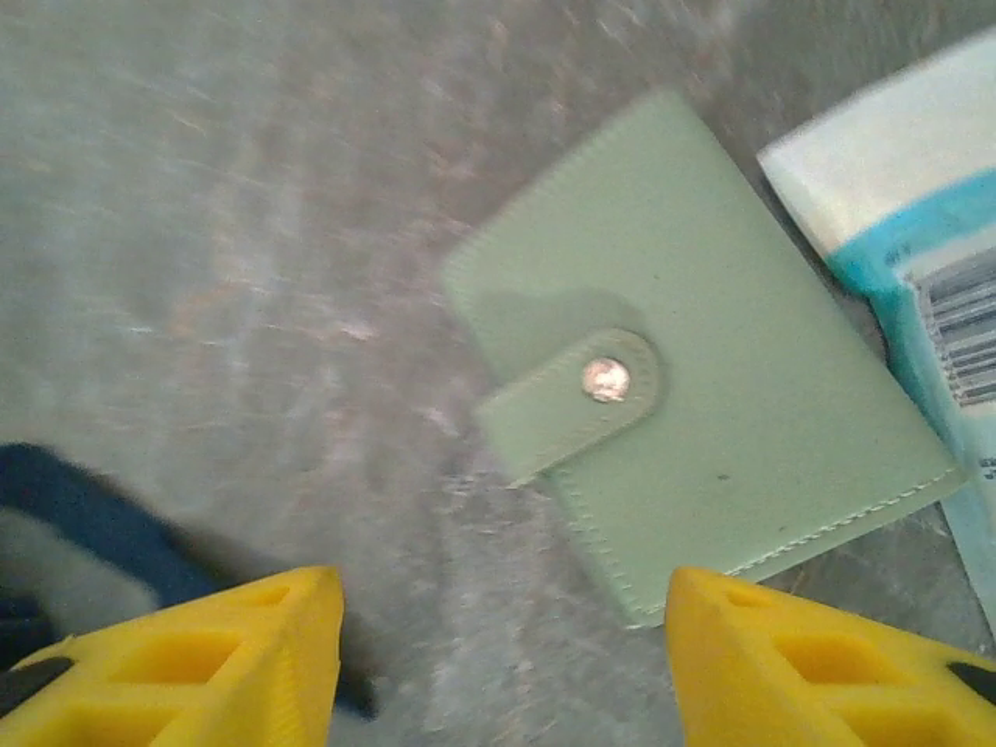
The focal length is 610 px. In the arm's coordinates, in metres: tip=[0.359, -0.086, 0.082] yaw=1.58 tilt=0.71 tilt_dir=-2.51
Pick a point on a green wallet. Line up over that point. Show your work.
Green wallet: at (701, 467)
Going straight down, the gripper lands at: (605, 544)
Error right in the image: about 0.021 m
Error up in the image: about 0.018 m
Image right, in the arm's axes = (cos(yaw), sin(yaw)) = (cos(1.58), sin(1.58)) = (-0.009, 1.000)
Image up, in the arm's axes = (-sin(yaw), cos(yaw)) = (-1.000, -0.009)
Move = error right * image right + error up * image up = 0.021 * (-0.009, 1.000) + 0.018 * (-1.000, -0.009) = (-0.018, 0.021) m
Target = tip + move = (0.359, -0.086) + (-0.018, 0.021) = (0.341, -0.065) m
Distance to move = sqrt((-0.018)^2 + 0.021^2) = 0.028 m
Already lined up (within 0.02 m)? 0.028 >= 0.02, so no
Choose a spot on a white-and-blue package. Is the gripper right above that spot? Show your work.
White-and-blue package: at (918, 203)
Going straight down, the gripper lands at: (605, 544)
Error right in the image: about 0.065 m
Error up in the image: about 0.070 m
Image right, in the arm's axes = (cos(yaw), sin(yaw)) = (cos(1.58), sin(1.58)) = (-0.009, 1.000)
Image up, in the arm's axes = (-sin(yaw), cos(yaw)) = (-1.000, -0.009)
Move = error right * image right + error up * image up = 0.065 * (-0.009, 1.000) + 0.070 * (-1.000, -0.009) = (-0.071, 0.064) m
Target = tip + move = (0.359, -0.086) + (-0.071, 0.064) = (0.288, -0.022) m
Distance to move = sqrt((-0.071)^2 + 0.064^2) = 0.096 m
Lined up (within 0.02 m)? 0.096 >= 0.02, so no
